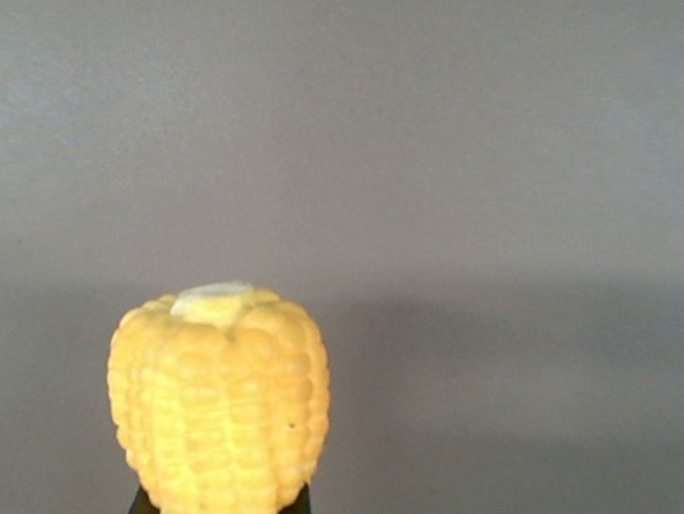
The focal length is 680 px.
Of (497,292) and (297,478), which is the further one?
(497,292)

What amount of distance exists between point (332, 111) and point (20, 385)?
0.157 meters

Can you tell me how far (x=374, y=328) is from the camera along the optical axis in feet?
0.830

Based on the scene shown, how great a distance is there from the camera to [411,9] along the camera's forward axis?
0.243 meters

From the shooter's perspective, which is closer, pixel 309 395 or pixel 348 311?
pixel 309 395

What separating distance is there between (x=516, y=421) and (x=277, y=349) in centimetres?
15.3

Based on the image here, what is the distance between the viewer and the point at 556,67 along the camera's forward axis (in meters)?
0.247

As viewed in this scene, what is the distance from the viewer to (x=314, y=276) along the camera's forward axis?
0.250 meters

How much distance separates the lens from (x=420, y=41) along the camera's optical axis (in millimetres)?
244

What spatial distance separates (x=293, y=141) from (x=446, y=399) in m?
0.111

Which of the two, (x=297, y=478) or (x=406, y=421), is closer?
(x=297, y=478)

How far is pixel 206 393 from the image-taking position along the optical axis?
5.03 inches

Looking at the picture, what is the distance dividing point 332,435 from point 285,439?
0.127 m

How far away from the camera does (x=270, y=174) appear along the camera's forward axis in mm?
246

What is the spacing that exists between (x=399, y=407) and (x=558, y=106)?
0.403 feet

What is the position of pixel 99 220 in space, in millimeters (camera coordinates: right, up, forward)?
(-90, 14, 244)

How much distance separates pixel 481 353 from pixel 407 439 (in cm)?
4.2

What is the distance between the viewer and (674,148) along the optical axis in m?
0.252

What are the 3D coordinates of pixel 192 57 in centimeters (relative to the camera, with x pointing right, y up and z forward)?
(-5.4, 7.1, 24.0)

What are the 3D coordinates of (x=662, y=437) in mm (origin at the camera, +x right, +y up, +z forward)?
(118, -68, 263)

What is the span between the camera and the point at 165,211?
245 millimetres
